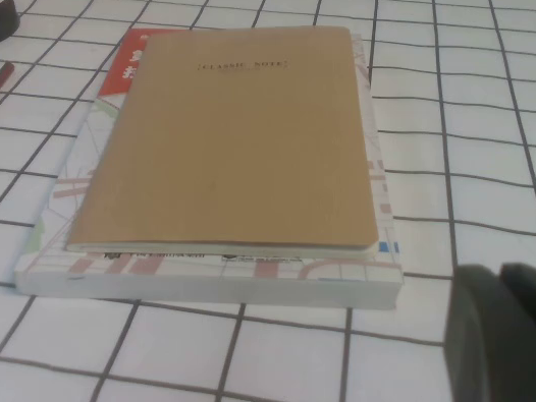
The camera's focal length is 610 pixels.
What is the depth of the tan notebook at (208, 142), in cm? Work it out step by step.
Physical size ≈ 14.3 cm
Edge pixels: (109, 142), (364, 142)
Size in pixels = 364 − 109 = 255 px
Distance from the camera = focal length × physical size / size in pixels = 610 × 14.3 / 255 = 34.2 cm
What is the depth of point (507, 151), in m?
0.377
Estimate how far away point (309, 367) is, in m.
0.261
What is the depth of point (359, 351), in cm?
26.7
